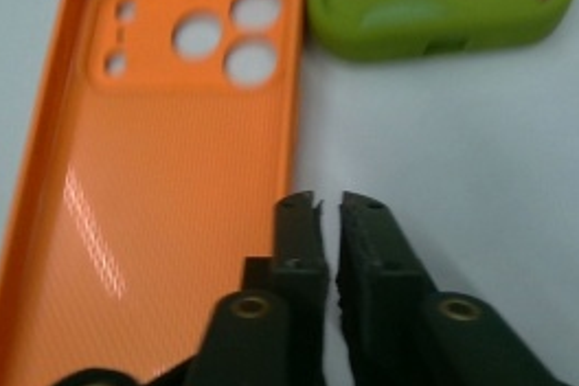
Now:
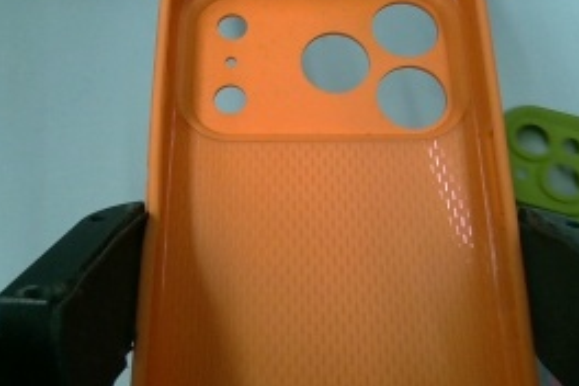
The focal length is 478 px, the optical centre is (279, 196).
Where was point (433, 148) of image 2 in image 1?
moved
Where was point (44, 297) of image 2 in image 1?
on the gripper
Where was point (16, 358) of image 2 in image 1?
on the gripper
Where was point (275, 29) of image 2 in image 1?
moved
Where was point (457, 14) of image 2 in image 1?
moved
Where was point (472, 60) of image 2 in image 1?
moved
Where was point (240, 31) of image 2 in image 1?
moved
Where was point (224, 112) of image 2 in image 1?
moved
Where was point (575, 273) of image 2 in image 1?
on the gripper
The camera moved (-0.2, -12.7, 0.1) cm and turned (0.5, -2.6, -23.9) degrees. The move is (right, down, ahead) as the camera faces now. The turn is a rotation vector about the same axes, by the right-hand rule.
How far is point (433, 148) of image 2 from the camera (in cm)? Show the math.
Match in image 1: it moved, so can't triangulate
Estimated depth ≈ 9.7 cm
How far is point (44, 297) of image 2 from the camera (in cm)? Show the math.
Match in image 1: it moves with the camera, so can't triangulate
Estimated depth ≈ 5.6 cm
